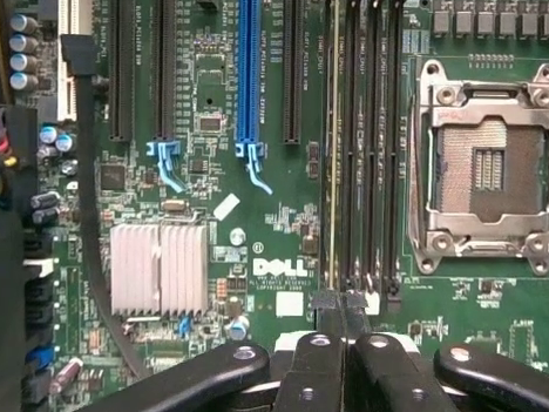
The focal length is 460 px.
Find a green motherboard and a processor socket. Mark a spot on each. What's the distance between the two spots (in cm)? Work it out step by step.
Green motherboard: pixel (383, 6), depth ≈ 21.9 cm
Processor socket: pixel (487, 169), depth ≈ 22.4 cm
Gap across the image ≈ 9.3 cm
Depth gap = 22.4 - 21.9 = 0.5 cm
Distance = √(gap across the image² + depth gap²) = √(9.3² + 0.5²) = 9.3 cm
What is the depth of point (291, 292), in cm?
22.8
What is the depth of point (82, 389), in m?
0.231
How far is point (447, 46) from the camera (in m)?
0.223
